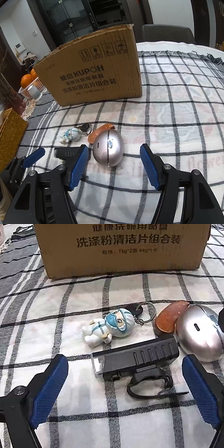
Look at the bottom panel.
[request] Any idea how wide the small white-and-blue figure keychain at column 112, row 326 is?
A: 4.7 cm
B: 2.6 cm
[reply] B
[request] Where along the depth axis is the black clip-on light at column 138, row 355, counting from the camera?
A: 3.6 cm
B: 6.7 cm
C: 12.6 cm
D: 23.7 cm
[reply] C
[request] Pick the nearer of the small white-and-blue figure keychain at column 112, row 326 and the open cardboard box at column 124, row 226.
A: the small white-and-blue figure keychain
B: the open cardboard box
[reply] A
